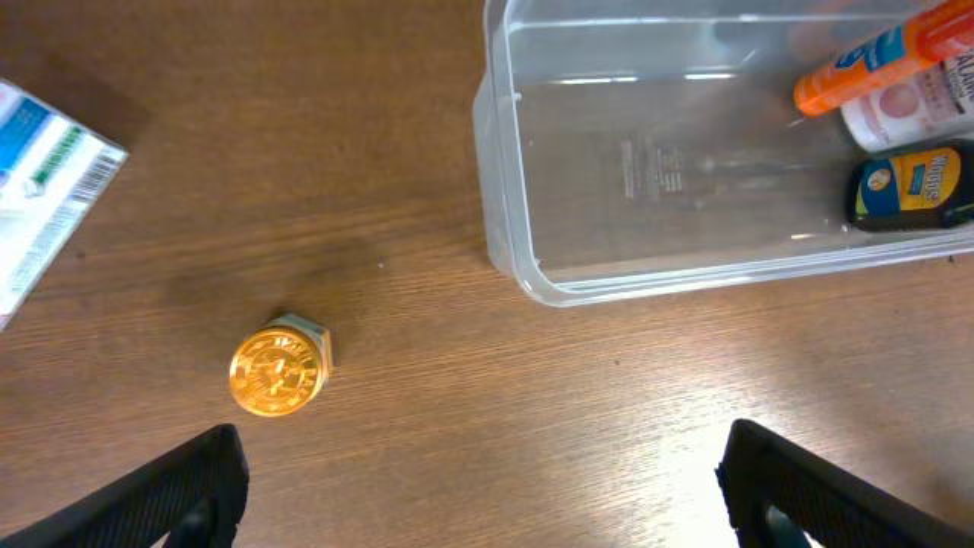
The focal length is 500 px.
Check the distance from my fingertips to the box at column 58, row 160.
249 millimeters.

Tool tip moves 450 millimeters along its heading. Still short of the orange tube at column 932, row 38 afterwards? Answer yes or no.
No.

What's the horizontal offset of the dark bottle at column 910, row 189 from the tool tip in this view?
254 millimeters right.

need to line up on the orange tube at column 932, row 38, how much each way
224 millimeters right, then 70 millimeters up.

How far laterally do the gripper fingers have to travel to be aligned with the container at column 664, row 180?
110 millimeters right.

